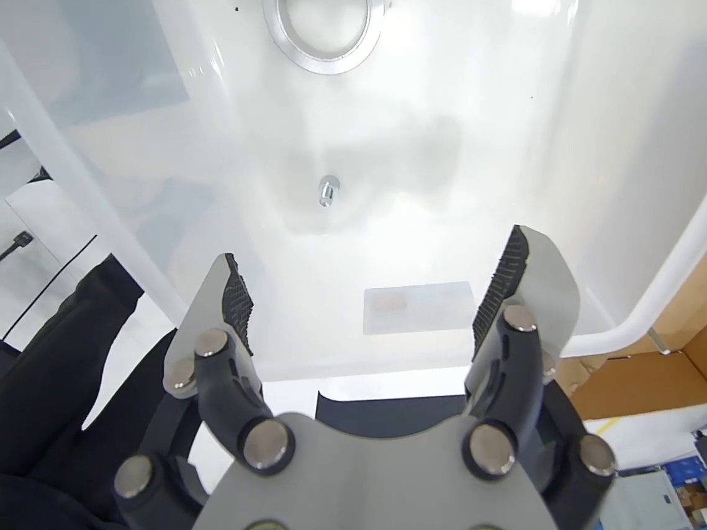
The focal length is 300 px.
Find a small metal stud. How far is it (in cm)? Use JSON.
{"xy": [328, 189], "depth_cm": 18.3}
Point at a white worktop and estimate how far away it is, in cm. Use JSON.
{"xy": [496, 113], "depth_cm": 16.0}
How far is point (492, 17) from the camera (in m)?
0.131
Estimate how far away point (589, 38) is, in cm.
13.6
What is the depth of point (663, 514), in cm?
361.1
